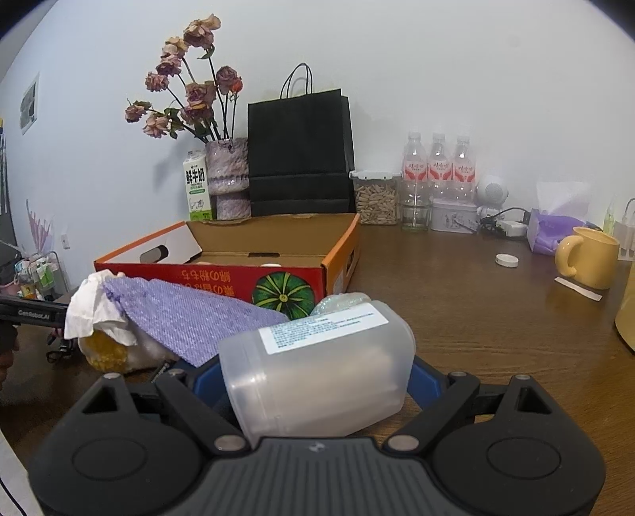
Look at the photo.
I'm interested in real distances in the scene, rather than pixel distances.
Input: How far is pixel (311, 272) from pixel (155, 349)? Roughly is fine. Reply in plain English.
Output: Somewhere around 148 millimeters.
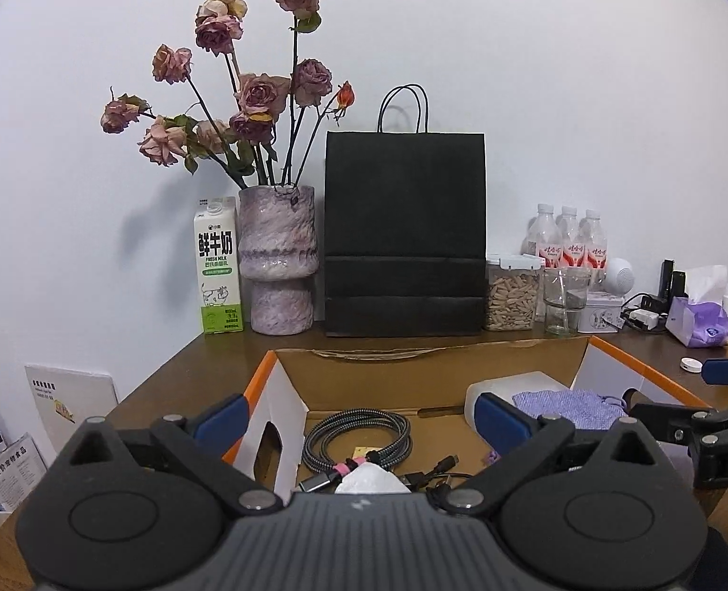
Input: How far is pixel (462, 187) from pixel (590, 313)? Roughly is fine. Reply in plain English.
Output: Somewhere around 323 millimeters.
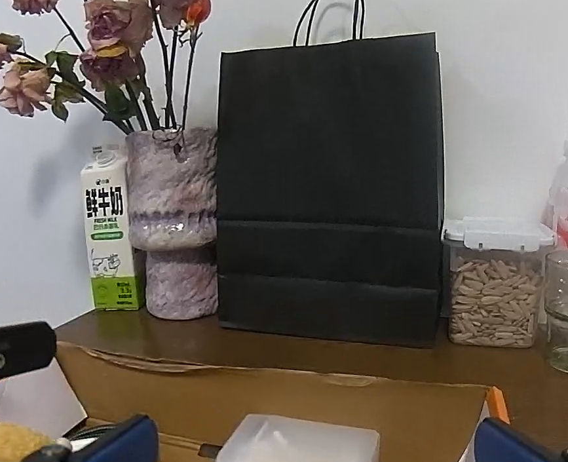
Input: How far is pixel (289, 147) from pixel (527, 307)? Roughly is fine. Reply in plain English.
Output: Somewhere around 306 millimeters.
